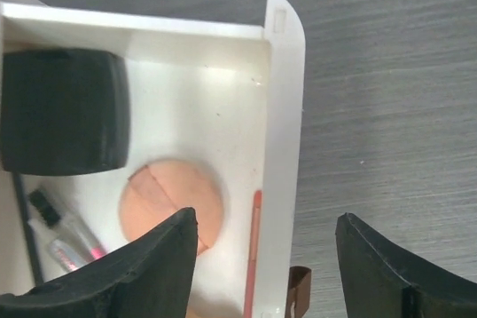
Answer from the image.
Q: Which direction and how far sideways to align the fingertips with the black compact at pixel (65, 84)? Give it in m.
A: It comes to 0.104m to the left.
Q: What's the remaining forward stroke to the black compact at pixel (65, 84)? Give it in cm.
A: Still 8.1cm.
